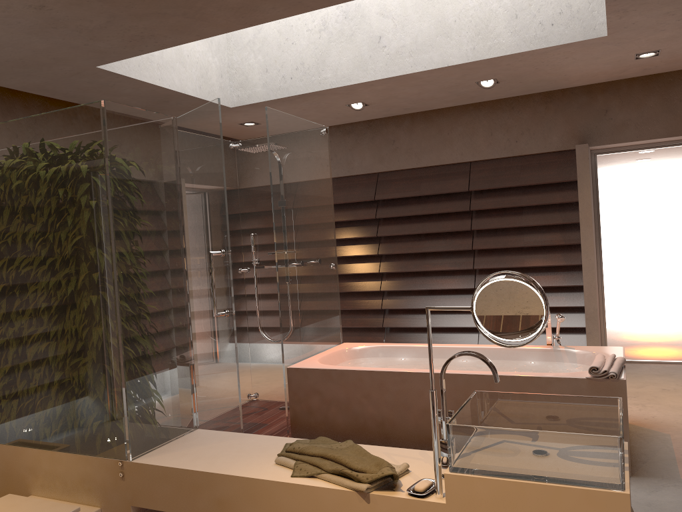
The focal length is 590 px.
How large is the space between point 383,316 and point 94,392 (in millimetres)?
4391

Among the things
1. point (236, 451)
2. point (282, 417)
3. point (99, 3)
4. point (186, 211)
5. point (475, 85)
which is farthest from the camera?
point (475, 85)

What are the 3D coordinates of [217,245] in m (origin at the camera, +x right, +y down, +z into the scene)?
(-0.76, -0.06, 3.65)

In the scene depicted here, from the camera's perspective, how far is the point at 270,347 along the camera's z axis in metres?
4.95

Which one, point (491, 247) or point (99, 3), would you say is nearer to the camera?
point (99, 3)

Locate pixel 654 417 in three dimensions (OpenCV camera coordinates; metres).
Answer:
(2.08, 1.07, 3.92)

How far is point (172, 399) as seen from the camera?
2.16 meters

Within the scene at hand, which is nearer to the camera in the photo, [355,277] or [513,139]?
[513,139]

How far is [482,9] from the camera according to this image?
4.11 meters

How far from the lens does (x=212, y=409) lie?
12.6ft

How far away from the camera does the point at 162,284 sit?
7.01ft

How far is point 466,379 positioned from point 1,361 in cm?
231

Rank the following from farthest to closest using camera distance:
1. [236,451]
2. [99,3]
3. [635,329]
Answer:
[635,329], [99,3], [236,451]

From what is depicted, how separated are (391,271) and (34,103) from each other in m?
3.52

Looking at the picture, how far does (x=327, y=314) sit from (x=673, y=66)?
3.33 meters

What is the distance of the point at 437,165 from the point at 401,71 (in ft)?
5.64

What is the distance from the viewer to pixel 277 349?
4.93 metres

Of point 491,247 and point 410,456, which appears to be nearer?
point 410,456

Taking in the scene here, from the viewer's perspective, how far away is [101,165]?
1957mm

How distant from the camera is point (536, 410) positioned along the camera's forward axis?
173 centimetres

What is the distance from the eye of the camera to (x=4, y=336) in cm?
221

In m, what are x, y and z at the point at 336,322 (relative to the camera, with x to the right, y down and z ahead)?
(-0.03, 0.52, 4.60)

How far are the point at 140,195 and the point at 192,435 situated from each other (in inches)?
35.6
